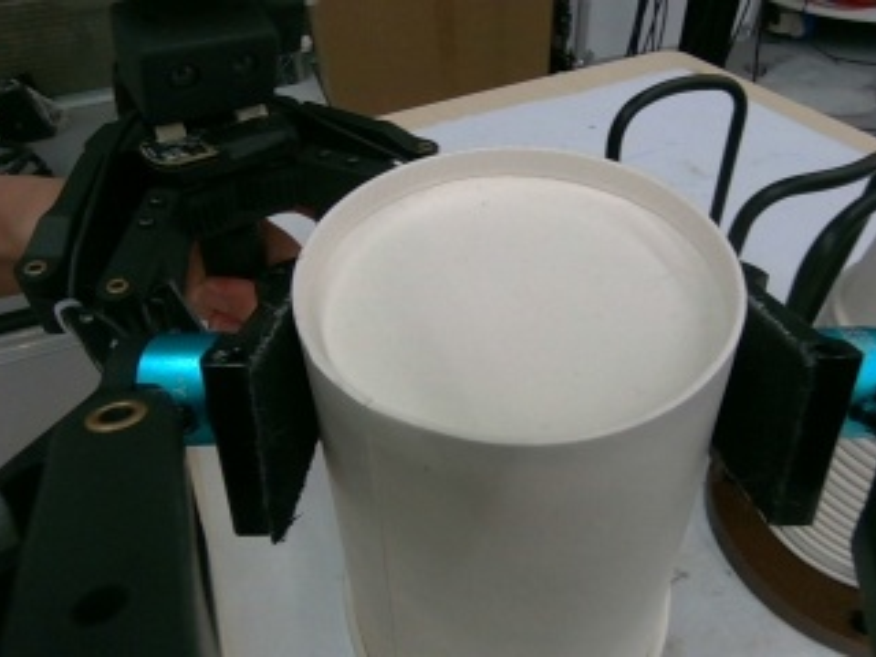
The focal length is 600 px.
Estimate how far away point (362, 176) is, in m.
0.194
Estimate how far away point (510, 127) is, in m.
0.520
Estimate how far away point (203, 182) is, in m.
0.183
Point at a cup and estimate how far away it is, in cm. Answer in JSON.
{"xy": [518, 286], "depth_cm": 8.9}
